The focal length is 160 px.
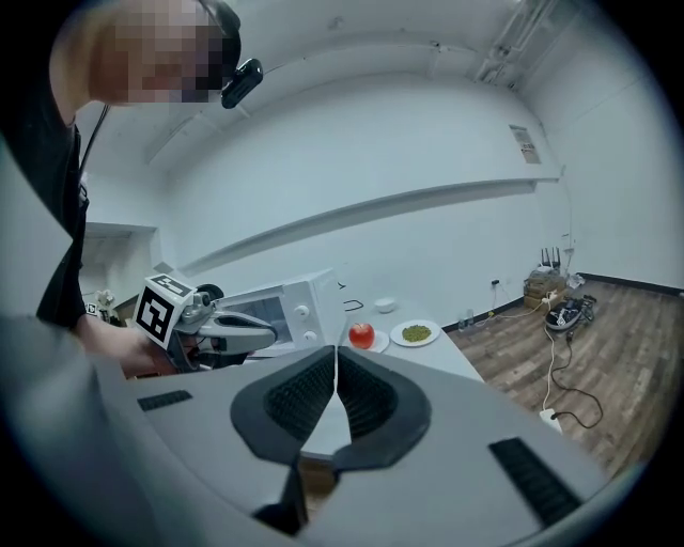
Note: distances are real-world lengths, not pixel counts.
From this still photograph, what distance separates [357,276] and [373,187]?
83.9 cm

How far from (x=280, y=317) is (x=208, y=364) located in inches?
24.43

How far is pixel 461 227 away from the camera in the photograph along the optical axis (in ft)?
4.556

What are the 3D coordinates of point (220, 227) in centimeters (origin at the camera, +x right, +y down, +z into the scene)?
(-134.3, -47.2, 156.3)

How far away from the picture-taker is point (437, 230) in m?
1.424

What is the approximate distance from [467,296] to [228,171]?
9.869ft

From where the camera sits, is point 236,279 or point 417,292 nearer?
point 417,292

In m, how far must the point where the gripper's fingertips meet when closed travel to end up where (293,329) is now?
0.414

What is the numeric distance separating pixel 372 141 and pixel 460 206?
1086 millimetres

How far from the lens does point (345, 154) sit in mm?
1333

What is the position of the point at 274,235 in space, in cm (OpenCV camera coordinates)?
(-68.9, -35.0, 162.1)

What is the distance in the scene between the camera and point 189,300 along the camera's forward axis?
17.5cm

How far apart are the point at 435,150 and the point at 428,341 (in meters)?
1.726

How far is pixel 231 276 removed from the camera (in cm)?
173.6

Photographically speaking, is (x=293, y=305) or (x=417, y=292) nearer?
(x=293, y=305)

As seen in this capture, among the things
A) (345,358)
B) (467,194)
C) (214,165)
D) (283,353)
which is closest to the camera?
(345,358)

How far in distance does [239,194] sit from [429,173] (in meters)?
1.918

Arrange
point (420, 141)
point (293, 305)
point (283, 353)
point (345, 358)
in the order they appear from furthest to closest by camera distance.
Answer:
1. point (420, 141)
2. point (283, 353)
3. point (293, 305)
4. point (345, 358)

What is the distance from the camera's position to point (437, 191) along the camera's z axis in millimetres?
1371

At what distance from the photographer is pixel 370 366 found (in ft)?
0.239

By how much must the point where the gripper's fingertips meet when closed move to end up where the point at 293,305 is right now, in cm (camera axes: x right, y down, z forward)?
(-11.8, 4.6, 31.9)

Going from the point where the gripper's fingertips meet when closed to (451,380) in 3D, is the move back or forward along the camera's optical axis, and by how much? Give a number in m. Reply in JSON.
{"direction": "back", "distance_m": 0.052}

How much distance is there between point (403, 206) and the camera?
4.737 feet

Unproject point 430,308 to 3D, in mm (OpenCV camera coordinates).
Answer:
(930, 406, 1509)

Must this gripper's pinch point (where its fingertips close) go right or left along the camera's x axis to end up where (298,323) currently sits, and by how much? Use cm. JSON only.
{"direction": "left", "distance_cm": 10.6}

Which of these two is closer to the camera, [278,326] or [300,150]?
[278,326]

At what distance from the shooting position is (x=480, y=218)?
53.09 inches
